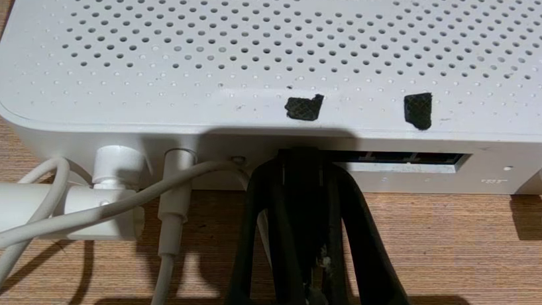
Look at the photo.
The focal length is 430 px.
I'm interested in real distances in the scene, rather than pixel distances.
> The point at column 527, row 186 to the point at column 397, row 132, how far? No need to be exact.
2 inches
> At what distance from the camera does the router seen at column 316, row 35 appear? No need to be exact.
5 inches
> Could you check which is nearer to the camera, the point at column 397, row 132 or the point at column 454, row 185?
the point at column 397, row 132
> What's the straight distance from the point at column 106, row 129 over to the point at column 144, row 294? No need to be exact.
2 inches
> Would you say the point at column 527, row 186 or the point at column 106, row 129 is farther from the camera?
the point at column 527, row 186
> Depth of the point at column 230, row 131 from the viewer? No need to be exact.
4 inches
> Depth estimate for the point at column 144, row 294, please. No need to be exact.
5 inches
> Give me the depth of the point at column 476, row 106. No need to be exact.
4 inches
